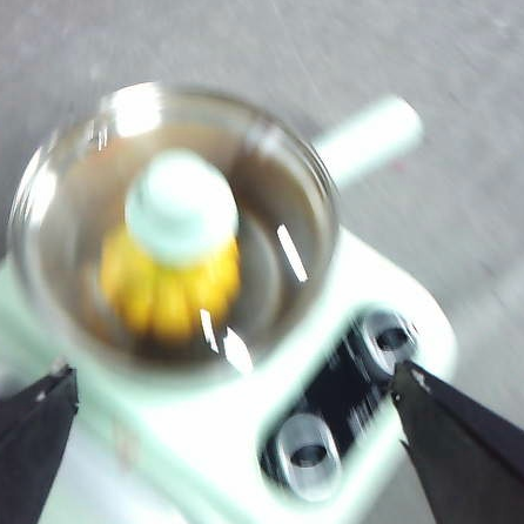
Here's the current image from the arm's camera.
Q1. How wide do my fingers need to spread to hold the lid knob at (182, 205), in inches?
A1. I'd say 1.8 inches.

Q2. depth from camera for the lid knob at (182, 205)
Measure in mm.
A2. Somewhere near 217 millimeters.

